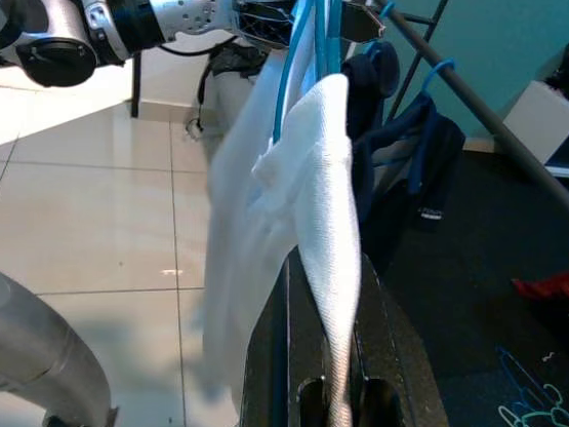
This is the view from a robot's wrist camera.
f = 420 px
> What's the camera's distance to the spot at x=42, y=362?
51.7 cm
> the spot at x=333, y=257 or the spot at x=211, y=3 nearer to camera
the spot at x=333, y=257
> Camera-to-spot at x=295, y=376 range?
6.4 cm
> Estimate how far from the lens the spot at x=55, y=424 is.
63.7 cm
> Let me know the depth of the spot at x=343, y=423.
6.7 cm
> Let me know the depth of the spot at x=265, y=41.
37.8 cm
